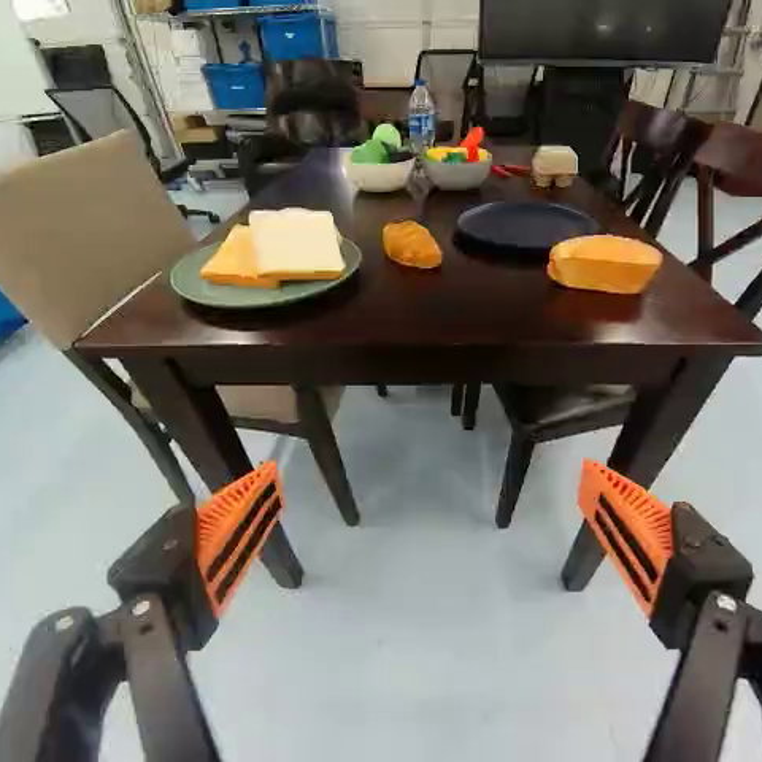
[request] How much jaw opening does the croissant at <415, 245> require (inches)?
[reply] I'd say 3.4 inches.
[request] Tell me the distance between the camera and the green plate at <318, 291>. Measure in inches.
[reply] Around 18.8 inches.
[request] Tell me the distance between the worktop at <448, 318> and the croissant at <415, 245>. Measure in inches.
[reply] roughly 6.5 inches
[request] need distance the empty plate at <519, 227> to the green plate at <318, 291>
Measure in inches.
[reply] The distance is about 16.1 inches.
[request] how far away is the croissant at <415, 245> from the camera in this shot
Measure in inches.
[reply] 21.8 inches or so.
